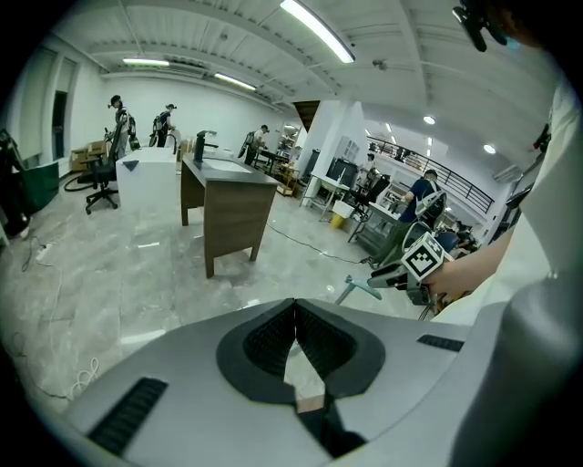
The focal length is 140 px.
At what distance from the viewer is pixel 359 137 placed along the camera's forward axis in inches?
140.73

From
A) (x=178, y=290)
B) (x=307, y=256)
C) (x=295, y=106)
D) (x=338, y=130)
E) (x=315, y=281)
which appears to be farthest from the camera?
(x=295, y=106)

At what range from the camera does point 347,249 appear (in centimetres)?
202.2

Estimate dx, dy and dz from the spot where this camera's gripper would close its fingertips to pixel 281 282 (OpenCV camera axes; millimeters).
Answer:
(-87, 359, 1007)

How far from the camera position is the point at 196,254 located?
3.289 ft

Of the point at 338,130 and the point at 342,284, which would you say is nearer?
the point at 342,284

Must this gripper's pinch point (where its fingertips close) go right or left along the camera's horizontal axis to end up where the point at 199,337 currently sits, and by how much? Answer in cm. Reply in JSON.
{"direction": "left", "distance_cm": 5.4}

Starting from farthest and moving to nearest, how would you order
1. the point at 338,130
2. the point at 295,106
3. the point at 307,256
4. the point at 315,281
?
1. the point at 295,106
2. the point at 338,130
3. the point at 307,256
4. the point at 315,281

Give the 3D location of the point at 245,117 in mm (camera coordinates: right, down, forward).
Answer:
(-1474, -3725, 3571)

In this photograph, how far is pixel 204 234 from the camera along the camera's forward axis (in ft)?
2.285

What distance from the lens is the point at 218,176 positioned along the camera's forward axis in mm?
585

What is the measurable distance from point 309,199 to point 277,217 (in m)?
1.138

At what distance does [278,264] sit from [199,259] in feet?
2.260

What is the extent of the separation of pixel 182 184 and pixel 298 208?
206.4 cm

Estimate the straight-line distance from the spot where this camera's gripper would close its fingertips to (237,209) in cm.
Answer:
75.1

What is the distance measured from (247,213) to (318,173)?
95.37 inches

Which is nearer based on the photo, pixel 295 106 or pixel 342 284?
pixel 342 284

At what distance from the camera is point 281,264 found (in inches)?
50.94

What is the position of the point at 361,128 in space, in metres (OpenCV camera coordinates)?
(2.116, -3.181, 3.349)

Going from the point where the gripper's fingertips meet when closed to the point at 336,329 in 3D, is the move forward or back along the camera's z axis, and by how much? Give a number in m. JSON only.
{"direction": "back", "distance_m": 0.045}

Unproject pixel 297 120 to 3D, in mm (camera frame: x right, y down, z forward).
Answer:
(230, -4261, 4422)

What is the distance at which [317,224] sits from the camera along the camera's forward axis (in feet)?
7.792

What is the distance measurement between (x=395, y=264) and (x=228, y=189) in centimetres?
74.6

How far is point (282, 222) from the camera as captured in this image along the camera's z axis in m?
2.016

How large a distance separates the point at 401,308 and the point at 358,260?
0.849m

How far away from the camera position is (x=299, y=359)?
25.15 inches

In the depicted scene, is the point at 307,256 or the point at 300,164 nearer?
the point at 307,256
